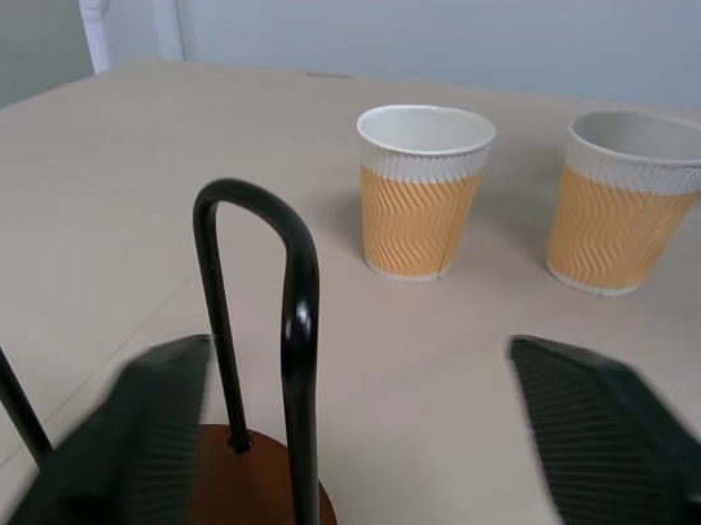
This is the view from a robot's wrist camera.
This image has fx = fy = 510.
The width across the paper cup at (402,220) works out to 6.0 cm.
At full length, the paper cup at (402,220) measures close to 10.1 cm.
